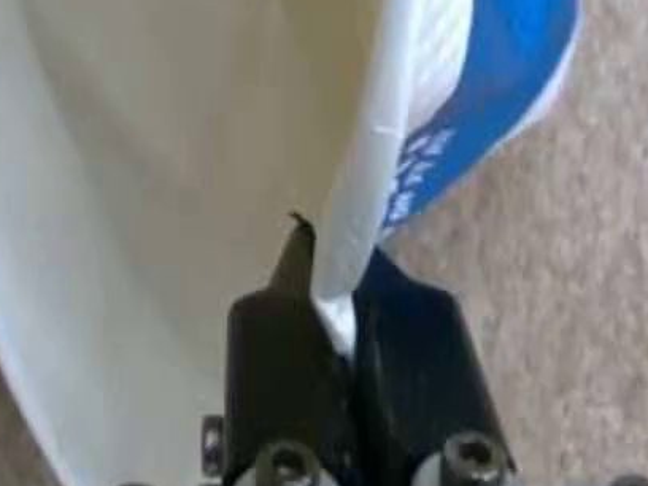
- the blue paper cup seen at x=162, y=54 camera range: 15.8 centimetres
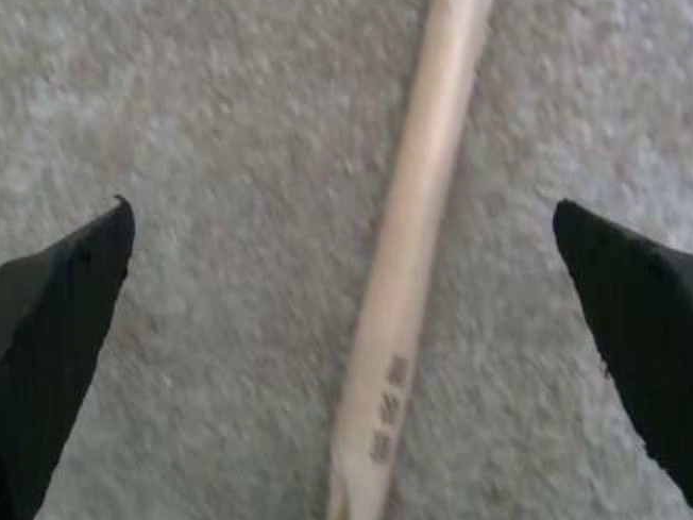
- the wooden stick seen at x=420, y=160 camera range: 13.4 centimetres
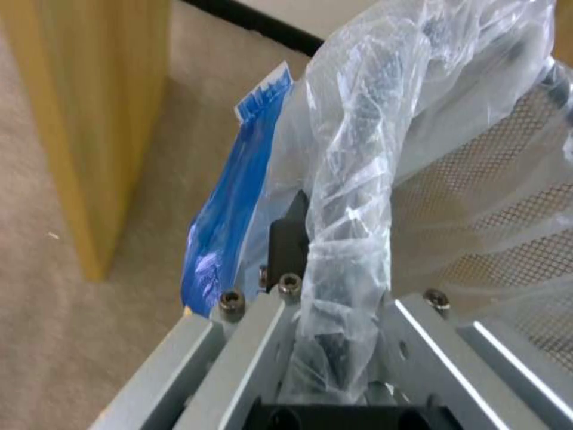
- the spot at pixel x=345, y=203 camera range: 9.8 centimetres
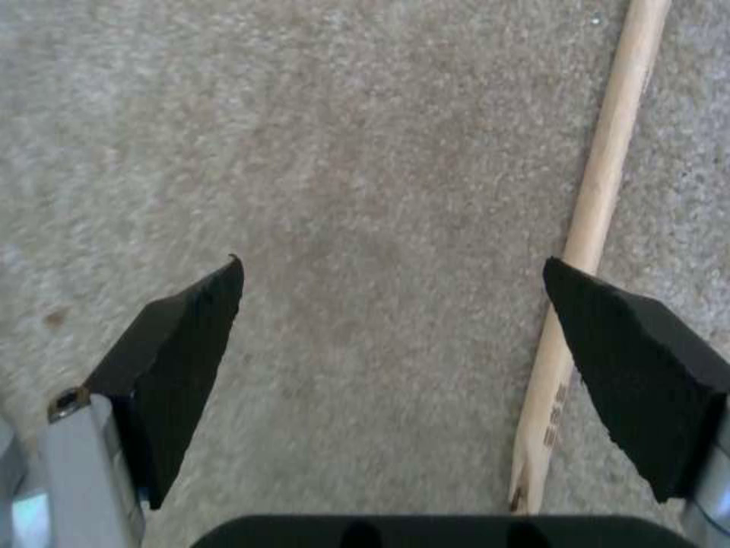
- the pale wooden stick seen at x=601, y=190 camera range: 16.4 centimetres
